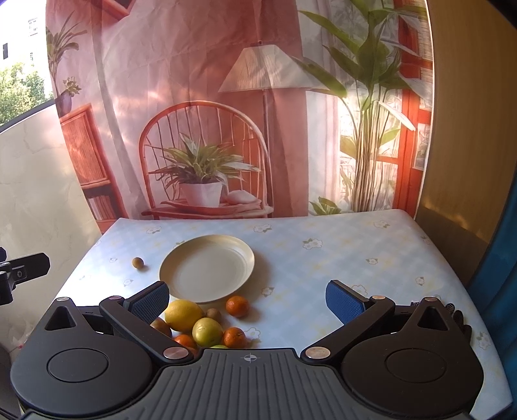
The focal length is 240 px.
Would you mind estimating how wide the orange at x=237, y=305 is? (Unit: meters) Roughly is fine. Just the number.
0.04
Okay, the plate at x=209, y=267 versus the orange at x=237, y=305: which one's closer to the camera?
orange
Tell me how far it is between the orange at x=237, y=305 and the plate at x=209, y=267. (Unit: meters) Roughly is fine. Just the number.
0.14
